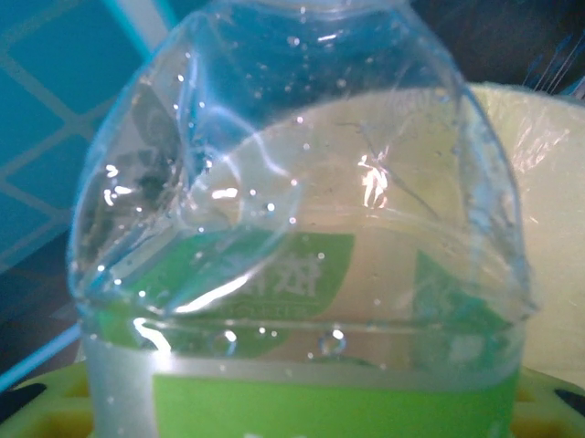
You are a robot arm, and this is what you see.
Operator: Need to align with the bin located at (548,182): what's my horizontal and vertical correction in millimetres? A rough figure will do.
Robot: right: 120, up: 11
Operator: would 70 millimeters of forward travel leave the gripper short of the bin located at (548,182)
Robot: yes
